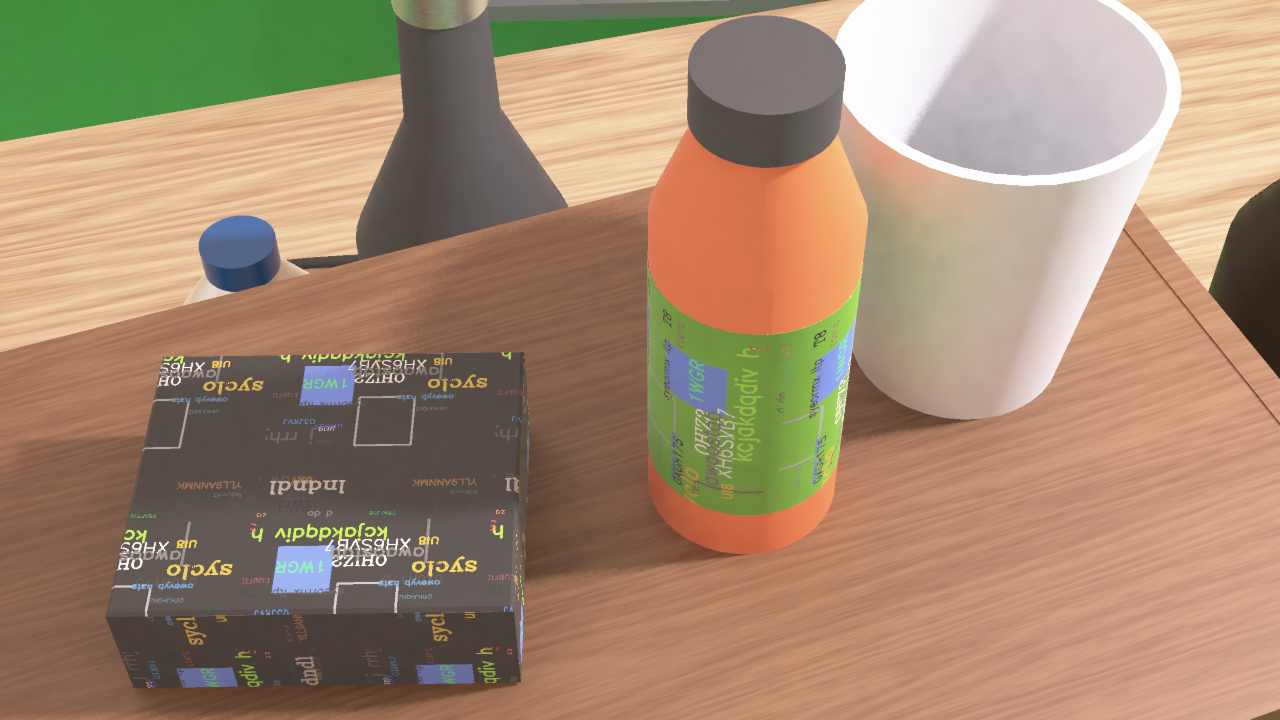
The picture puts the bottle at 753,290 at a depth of 35.3 cm.
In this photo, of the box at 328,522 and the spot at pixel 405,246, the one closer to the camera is the box at 328,522.
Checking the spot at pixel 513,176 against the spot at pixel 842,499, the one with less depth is the spot at pixel 842,499.
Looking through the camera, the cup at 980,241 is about 38.8 cm away.
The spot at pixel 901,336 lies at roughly 42.7 cm from the camera.
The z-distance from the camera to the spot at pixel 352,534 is 38.6 cm.
